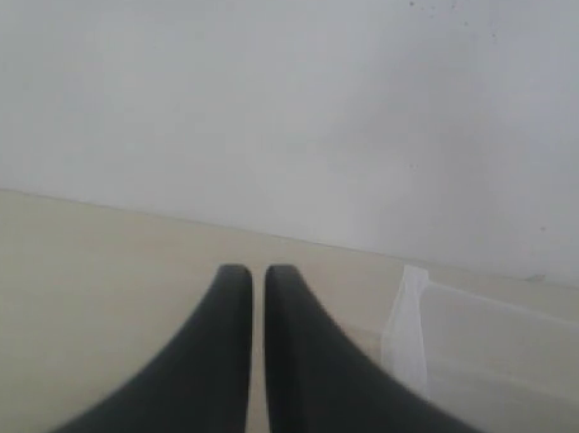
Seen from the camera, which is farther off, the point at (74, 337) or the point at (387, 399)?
the point at (74, 337)
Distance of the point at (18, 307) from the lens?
20.0 inches
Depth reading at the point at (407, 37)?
22.8 inches
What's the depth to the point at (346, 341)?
3.5 inches
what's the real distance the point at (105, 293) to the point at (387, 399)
20.0 inches
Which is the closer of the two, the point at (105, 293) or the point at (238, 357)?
the point at (238, 357)
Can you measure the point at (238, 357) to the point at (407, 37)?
21.4 inches
